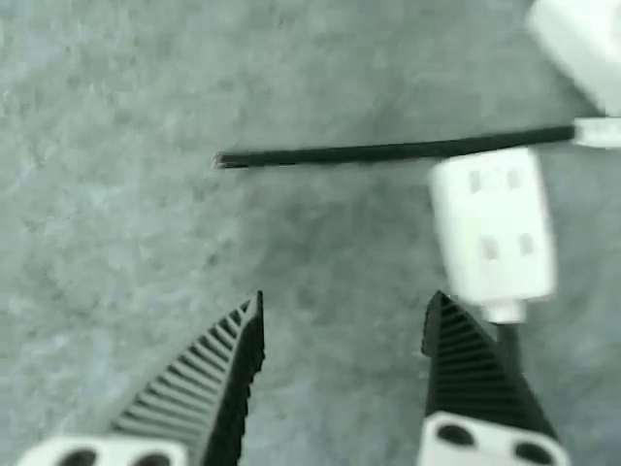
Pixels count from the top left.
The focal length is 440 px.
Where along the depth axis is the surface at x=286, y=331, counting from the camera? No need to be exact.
16 cm
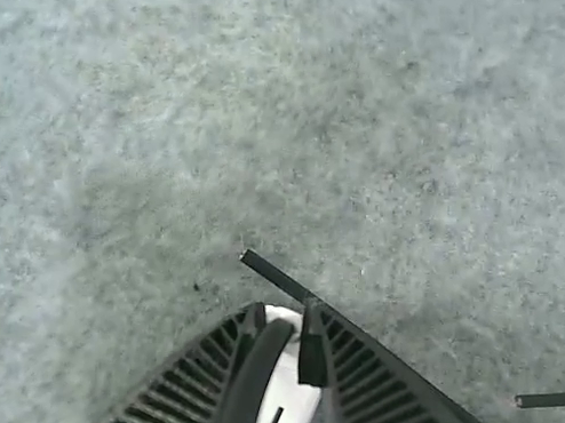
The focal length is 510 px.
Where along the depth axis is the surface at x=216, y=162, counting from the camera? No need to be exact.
21 cm
